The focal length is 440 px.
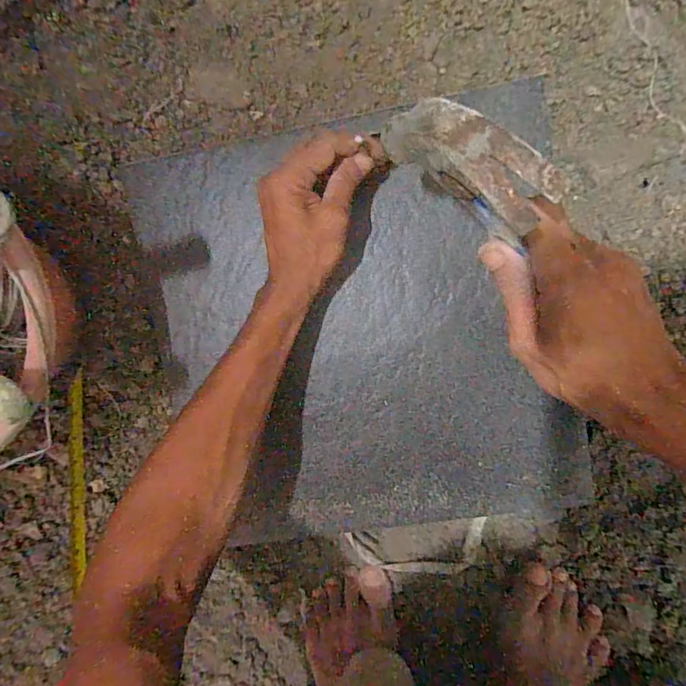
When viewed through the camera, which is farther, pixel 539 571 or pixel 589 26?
pixel 539 571

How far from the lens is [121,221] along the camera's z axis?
0.44 m

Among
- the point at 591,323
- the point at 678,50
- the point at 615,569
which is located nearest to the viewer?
the point at 591,323

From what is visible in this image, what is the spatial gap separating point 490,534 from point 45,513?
482mm

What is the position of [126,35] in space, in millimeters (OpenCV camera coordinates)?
(-199, -282, 405)

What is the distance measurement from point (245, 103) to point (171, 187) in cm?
10.6

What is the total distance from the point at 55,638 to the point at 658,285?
764 millimetres

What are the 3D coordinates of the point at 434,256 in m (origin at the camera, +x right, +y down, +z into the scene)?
(0.085, -0.081, 0.410)

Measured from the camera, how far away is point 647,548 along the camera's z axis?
434mm

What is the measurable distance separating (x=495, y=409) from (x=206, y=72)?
41.7cm

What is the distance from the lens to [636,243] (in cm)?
42.2

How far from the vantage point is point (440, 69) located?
40.0 cm

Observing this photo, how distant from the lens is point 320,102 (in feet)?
1.36

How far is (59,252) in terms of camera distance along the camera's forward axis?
432mm

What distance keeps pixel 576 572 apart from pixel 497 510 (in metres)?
0.10

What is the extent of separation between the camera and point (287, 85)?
0.41 m

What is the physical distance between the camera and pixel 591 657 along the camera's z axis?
0.42 m

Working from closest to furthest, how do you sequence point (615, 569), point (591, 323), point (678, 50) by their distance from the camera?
point (591, 323)
point (678, 50)
point (615, 569)

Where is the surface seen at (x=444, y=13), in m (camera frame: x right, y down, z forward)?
(0.090, -0.293, 0.392)

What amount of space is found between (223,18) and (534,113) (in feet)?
0.96

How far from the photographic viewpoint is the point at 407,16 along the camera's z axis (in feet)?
1.29

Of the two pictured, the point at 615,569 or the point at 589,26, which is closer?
the point at 589,26
